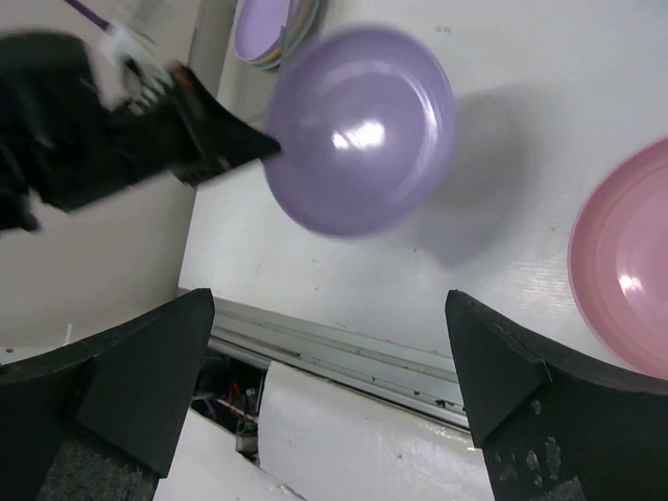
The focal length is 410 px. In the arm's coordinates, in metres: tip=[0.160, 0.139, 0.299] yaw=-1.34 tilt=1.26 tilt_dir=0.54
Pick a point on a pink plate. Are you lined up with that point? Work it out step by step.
Pink plate: at (618, 251)
Spot straight below the gripper: (564, 333)
Error right in the image ~ 0.049 m
Error up in the image ~ 0.064 m
Image right, in the arm's axes = (cos(yaw), sin(yaw)) = (cos(-1.34), sin(-1.34)) = (0.229, -0.973)
Image up, in the arm's axes = (-sin(yaw), cos(yaw)) = (0.973, 0.229)
Move = error right * image right + error up * image up = 0.049 * (0.229, -0.973) + 0.064 * (0.973, 0.229) = (0.073, -0.033) m
Goal = tip + move = (0.160, 0.139) + (0.073, -0.033) = (0.233, 0.106) m
Length of the move = sqrt(0.073**2 + (-0.033)**2) = 0.080 m
Lined up (within 0.02 m)? 0.080 >= 0.02, so no
